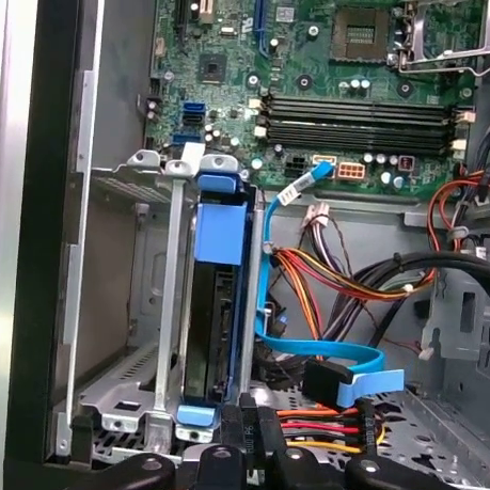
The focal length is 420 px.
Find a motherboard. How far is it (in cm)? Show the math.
Pixel: (288, 85)
Endpoints: (151, 86), (472, 101)
Span in pixels = √((472 − 151)² + (101 − 86)²) = 321 px
Physical span ≈ 24.3 cm
Depth = focal length × physical span / span in pixels = 420 × 24.3 / 321 = 31.8 cm
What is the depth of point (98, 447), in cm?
19.1
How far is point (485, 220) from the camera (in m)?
0.277
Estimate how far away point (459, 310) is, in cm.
27.7
